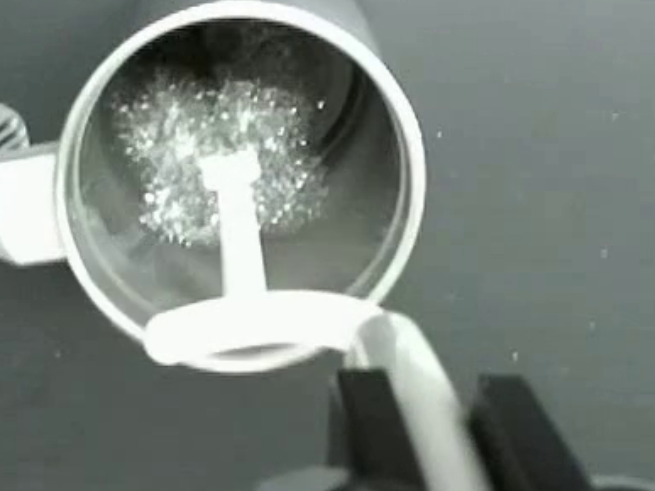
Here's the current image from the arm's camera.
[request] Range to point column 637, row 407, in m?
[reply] 0.56m
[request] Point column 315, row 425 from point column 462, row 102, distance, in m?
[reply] 0.15m
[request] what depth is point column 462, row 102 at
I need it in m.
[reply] 0.52m
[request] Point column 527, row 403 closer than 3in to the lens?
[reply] No
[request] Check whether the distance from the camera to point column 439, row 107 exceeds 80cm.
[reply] No
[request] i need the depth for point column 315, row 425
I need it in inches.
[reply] 22in
